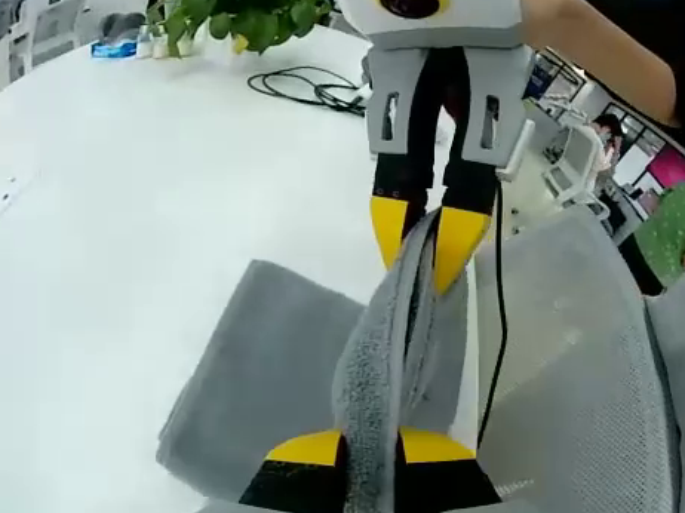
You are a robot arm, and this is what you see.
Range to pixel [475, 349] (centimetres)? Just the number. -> 29.5
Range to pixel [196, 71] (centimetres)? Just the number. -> 53.0
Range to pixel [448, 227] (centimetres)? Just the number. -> 13.7
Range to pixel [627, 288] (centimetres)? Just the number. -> 22.8
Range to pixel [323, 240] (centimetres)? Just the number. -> 32.7
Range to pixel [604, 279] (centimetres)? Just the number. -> 25.1
